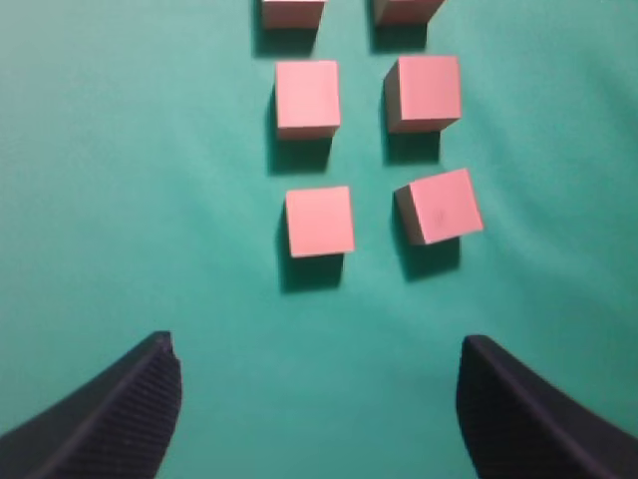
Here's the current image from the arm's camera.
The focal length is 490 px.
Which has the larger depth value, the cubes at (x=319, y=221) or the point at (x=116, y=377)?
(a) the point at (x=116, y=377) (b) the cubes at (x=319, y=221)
b
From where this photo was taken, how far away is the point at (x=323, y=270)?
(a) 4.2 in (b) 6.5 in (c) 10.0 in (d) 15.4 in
c
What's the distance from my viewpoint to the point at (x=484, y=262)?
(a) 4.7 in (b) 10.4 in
b
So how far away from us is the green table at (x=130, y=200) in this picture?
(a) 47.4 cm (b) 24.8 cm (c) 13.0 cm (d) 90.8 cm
b
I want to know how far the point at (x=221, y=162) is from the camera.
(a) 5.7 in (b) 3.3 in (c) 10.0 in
c
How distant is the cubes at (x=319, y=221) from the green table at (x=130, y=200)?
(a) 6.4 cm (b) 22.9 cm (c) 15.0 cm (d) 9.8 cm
d
